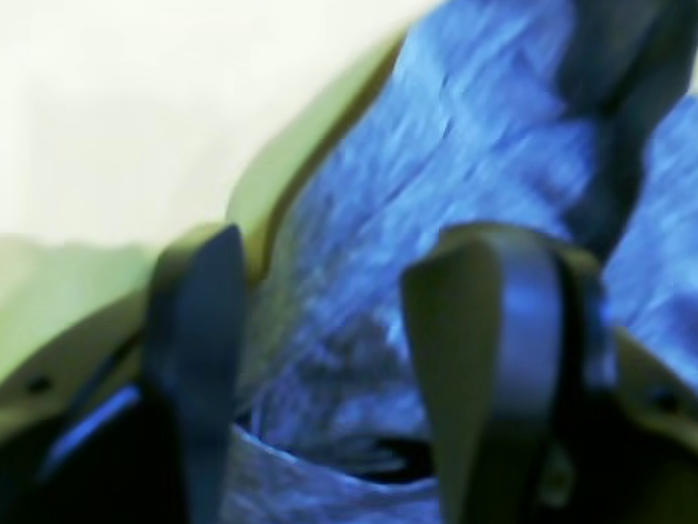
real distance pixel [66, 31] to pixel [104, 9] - 0.9 cm.
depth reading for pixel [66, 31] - 14.5 cm.
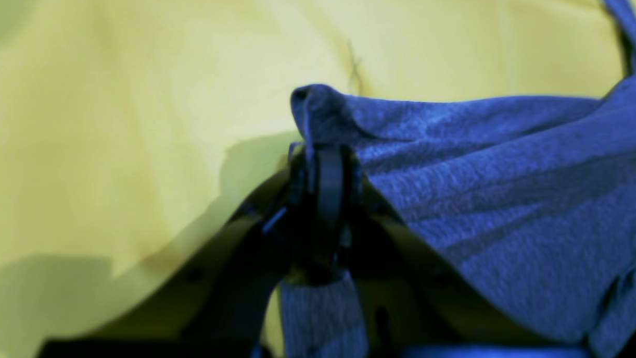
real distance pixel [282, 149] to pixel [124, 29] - 8.9 cm.
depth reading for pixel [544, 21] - 24.6 cm.
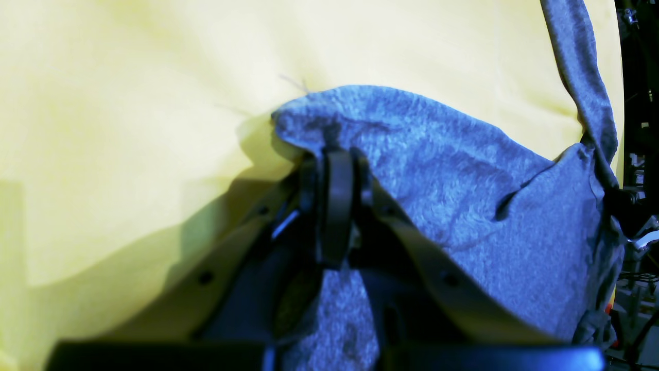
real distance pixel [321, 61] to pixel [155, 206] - 9.3 cm.
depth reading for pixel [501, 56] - 23.0 cm.
